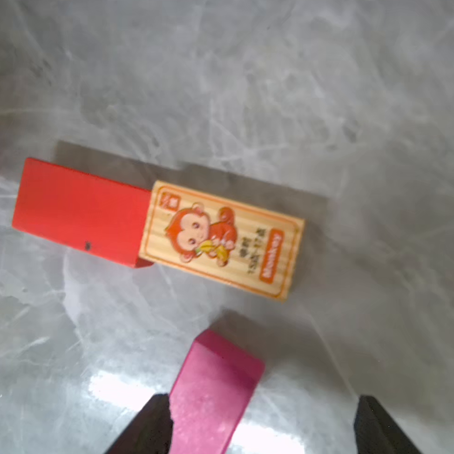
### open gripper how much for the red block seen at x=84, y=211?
2.8 cm

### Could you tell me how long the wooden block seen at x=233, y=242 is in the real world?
5.9 cm

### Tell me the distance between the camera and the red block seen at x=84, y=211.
12.7 cm

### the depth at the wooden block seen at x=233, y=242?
11.6 cm

